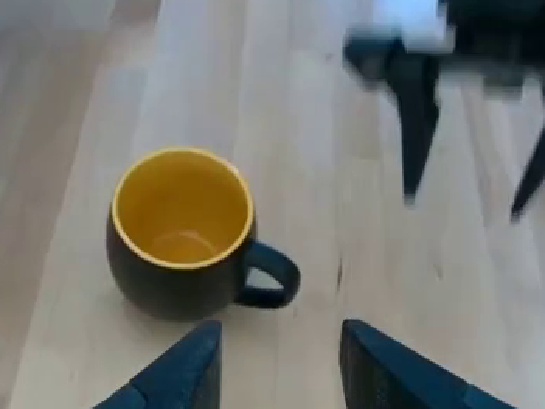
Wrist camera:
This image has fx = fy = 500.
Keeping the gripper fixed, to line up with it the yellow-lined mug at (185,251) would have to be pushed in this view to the right.
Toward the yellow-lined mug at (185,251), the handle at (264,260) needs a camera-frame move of 5.5 cm to the left, 0.6 cm up and 5.5 cm forward.
